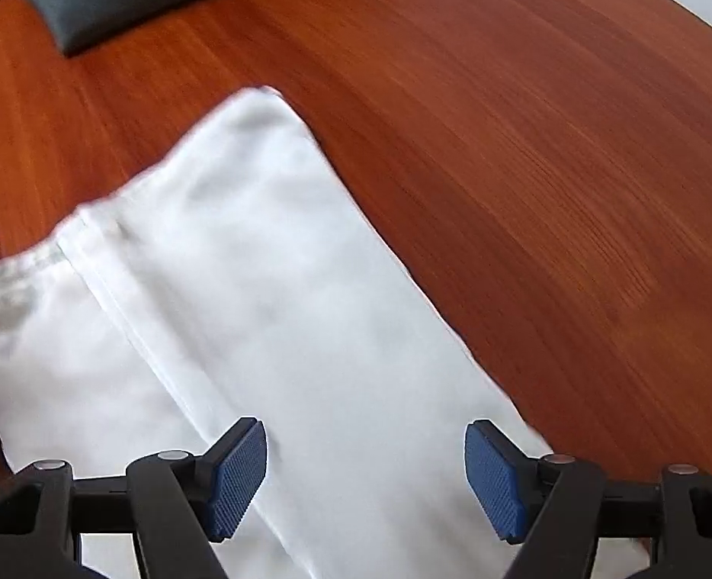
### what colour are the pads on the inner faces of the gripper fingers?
The pads are blue.

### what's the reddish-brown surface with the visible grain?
It's a wooden surface, like a tabletop or floor.

### Give the depth of the point at x=357, y=298 relative to the camera.
roughly 28.7 centimetres

### Which one is less deep in the scene, the point at x=454, y=290 or the point at x=345, y=73?
the point at x=454, y=290

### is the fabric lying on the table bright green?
No, the fabric is white.

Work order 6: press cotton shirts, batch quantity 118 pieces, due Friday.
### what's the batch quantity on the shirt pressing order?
118 pieces

